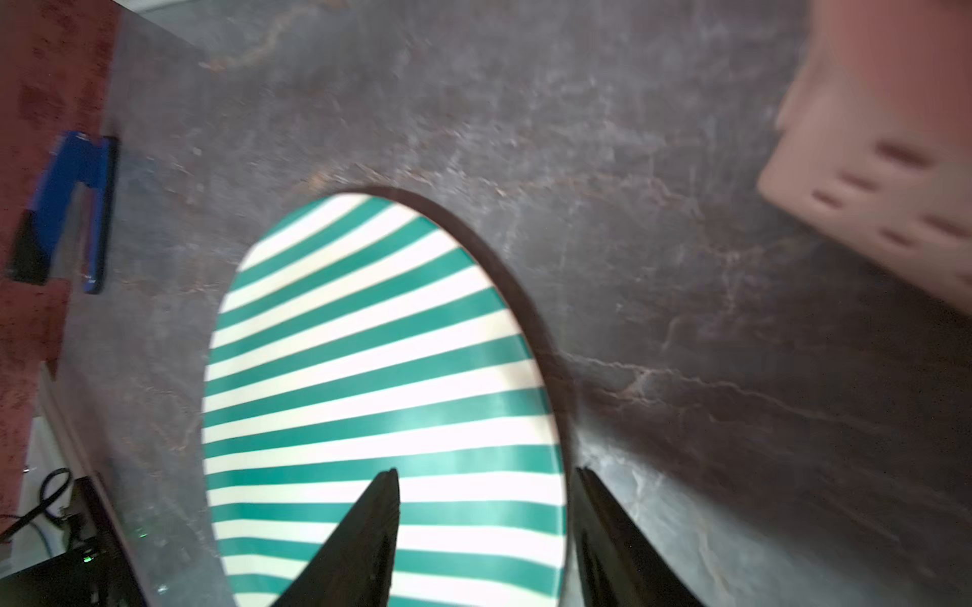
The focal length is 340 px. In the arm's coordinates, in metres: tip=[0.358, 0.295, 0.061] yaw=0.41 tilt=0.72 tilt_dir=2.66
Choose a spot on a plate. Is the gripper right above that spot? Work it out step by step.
Plate: pixel (367, 367)
Going straight down, the gripper lands at: (533, 447)
Error right in the picture ≈ -0.090 m
Error up in the picture ≈ 0.024 m
Picture right, in the arm's axes = (cos(yaw), sin(yaw)) = (cos(0.41), sin(0.41)) = (0.917, 0.399)
Picture up, in the arm's axes = (-sin(yaw), cos(yaw)) = (-0.399, 0.917)
Move = error right × picture right + error up × picture up = -0.090 × (0.917, 0.399) + 0.024 × (-0.399, 0.917) = (-0.092, -0.014) m
New position = tip + move = (0.358, 0.295) + (-0.092, -0.014) = (0.266, 0.281) m
Distance to move = √((-0.092)² + (-0.014)²) = 0.093 m
Lined up (within 0.02 m)? 0.093 ≥ 0.02, so no
